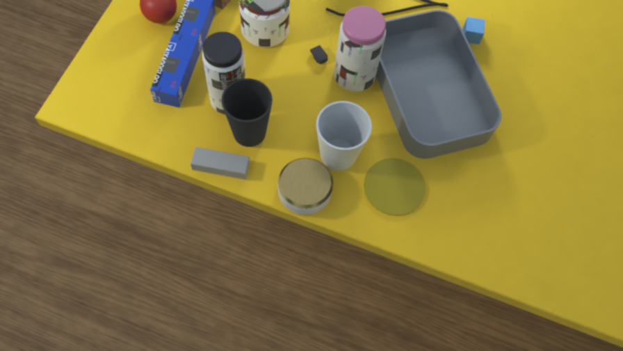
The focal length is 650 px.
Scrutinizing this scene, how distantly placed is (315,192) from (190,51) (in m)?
0.322

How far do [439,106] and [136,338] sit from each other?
3.260 ft

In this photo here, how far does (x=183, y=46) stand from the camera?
1.075 metres

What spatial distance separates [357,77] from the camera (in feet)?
3.459

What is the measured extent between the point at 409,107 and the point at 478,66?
5.24 inches

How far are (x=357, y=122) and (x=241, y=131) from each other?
0.179 m

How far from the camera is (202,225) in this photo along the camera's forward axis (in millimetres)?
1757

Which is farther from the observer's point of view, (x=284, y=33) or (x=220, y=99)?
(x=284, y=33)

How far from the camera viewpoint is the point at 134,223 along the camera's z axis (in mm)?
1750

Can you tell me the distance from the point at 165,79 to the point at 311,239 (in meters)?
0.816

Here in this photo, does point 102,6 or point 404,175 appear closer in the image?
point 404,175

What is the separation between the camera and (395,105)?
1048mm

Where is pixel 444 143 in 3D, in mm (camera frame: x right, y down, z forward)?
(209, -51, 1014)

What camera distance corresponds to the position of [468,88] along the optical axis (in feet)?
3.644

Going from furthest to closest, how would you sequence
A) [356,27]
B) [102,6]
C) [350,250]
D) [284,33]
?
[102,6] > [350,250] > [284,33] > [356,27]

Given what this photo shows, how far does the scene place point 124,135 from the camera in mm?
1044

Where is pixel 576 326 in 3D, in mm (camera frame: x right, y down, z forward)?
(396, 226, 965)

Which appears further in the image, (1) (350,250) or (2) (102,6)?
(2) (102,6)

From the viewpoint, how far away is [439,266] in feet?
3.207

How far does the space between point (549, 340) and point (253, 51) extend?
110.8cm

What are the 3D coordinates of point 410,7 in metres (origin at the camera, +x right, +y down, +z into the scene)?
(0.180, -0.306, 1.175)

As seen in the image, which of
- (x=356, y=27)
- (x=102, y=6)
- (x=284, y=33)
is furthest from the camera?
(x=102, y=6)

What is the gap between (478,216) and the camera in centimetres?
101.4
